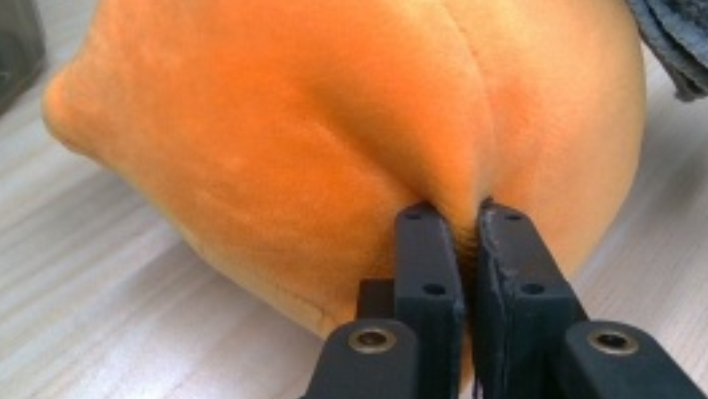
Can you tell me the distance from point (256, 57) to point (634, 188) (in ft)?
0.53

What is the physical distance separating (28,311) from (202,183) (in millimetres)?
74

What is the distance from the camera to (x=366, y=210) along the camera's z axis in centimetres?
10.1

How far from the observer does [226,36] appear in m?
0.10

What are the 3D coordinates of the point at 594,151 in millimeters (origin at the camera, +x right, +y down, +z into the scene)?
(52, -10, 121)

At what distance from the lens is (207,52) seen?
111 millimetres

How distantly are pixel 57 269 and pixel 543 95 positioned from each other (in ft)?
0.47

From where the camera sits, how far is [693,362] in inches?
6.37

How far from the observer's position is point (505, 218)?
0.313ft

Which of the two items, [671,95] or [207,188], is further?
[671,95]

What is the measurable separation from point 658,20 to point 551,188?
6.5cm

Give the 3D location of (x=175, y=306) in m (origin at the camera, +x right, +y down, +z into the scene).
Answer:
(-0.050, 0.030, 0.167)

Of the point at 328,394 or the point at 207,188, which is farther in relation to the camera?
the point at 207,188

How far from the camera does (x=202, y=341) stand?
0.16m

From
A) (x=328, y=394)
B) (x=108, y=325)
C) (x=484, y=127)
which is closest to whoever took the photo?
(x=328, y=394)

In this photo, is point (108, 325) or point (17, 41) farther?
point (17, 41)

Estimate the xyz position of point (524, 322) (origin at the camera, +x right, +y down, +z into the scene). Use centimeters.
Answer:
(2.2, 1.6, 7.4)

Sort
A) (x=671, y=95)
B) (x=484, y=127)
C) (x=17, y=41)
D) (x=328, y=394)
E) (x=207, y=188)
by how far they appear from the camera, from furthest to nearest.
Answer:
(x=671, y=95), (x=17, y=41), (x=207, y=188), (x=484, y=127), (x=328, y=394)

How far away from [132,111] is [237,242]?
1.35 inches

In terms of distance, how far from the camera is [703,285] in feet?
0.59

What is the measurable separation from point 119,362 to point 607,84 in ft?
0.46

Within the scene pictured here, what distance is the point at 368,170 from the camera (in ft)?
0.33

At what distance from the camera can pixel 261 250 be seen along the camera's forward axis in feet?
0.38
